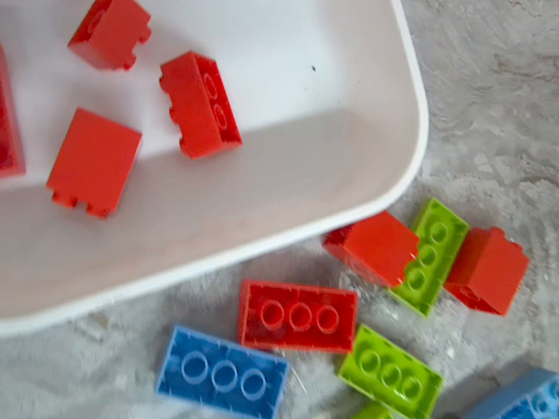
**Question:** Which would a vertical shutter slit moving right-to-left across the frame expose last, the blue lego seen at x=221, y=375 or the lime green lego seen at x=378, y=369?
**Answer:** the blue lego

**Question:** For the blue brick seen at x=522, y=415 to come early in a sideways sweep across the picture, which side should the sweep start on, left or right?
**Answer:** right

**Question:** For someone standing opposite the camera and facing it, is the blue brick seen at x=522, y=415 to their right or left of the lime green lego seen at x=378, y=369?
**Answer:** left

